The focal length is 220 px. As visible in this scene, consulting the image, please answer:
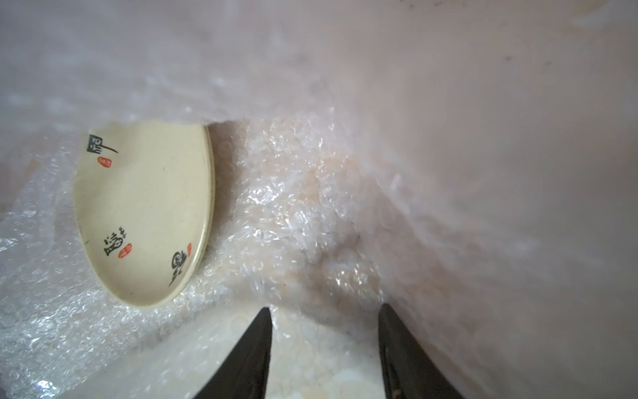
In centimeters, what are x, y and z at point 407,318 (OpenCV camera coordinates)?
(3.8, 4.9, 9.5)

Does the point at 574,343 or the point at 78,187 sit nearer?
the point at 574,343

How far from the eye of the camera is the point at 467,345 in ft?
0.285

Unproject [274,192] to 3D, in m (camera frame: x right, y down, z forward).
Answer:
(-0.024, -0.002, 0.120)

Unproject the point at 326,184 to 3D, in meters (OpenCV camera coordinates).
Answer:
(0.003, -0.005, 0.108)

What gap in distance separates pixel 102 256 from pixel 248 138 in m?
0.153

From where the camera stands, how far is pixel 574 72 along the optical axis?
0.073 meters

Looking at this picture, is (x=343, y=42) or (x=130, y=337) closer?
(x=343, y=42)

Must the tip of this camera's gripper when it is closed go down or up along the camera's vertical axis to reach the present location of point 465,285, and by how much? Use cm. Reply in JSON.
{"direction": "up", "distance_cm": 1.8}

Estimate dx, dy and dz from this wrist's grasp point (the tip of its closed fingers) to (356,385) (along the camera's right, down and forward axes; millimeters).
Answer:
(16, 32, 9)

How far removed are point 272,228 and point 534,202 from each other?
11.0 cm

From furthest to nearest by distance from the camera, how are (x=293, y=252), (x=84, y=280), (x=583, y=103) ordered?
(x=84, y=280), (x=293, y=252), (x=583, y=103)

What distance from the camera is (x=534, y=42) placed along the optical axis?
3.04 inches

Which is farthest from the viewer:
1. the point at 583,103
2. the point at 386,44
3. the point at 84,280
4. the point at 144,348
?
the point at 84,280

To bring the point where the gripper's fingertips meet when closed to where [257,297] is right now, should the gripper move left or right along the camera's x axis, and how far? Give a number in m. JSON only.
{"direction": "left", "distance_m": 0.036}

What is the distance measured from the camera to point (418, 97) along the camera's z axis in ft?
0.301

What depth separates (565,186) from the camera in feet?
0.245

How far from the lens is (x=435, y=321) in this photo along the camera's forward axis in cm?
9.1

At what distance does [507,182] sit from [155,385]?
24.3cm

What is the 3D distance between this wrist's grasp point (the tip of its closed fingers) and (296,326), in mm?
28

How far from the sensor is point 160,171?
0.149m

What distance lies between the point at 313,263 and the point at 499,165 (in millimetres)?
86

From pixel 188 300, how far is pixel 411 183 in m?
0.152

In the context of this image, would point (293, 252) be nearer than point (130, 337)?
Yes

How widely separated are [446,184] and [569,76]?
49 mm

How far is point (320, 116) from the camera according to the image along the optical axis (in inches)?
4.27

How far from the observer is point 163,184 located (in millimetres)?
148
